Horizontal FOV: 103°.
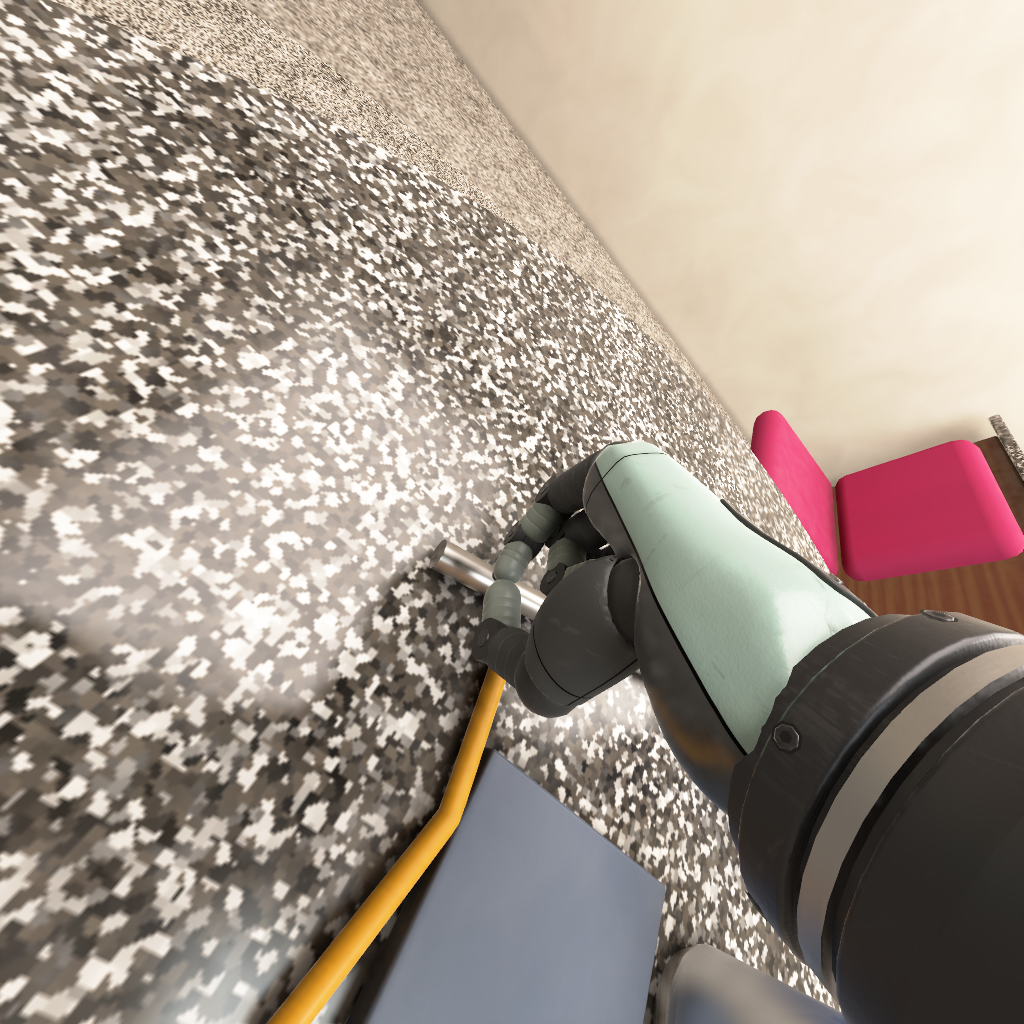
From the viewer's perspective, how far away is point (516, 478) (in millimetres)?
258

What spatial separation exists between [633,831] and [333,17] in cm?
255.8

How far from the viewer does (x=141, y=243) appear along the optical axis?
0.174 meters

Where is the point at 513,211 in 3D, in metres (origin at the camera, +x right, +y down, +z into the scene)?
(0.007, -1.379, 1.846)

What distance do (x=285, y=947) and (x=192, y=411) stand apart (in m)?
0.194

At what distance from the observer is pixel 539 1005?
15.6cm

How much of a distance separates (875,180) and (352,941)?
8.856 ft

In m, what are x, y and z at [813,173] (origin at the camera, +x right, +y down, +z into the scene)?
(1.316, -1.478, 1.757)

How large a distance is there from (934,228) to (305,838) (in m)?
2.765

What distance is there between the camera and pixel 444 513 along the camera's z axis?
0.218 meters

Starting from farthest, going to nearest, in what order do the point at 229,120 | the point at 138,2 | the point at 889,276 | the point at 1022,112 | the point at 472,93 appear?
the point at 472,93 > the point at 889,276 > the point at 1022,112 > the point at 138,2 > the point at 229,120

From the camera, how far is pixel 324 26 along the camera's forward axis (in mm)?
1486

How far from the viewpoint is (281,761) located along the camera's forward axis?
145mm

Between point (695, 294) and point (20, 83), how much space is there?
2.624 meters

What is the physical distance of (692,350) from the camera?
2.437 meters

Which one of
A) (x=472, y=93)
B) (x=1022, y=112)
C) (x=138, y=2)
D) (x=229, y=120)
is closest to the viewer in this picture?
(x=229, y=120)

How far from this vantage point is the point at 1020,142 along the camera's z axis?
4.858ft

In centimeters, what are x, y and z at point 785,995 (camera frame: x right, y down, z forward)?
(11.8, 20.9, 17.4)

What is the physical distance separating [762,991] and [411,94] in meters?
2.512

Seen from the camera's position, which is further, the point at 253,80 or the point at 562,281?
the point at 253,80

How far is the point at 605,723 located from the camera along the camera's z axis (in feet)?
0.773

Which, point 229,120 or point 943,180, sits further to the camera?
point 943,180

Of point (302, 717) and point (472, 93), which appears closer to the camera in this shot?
point (302, 717)
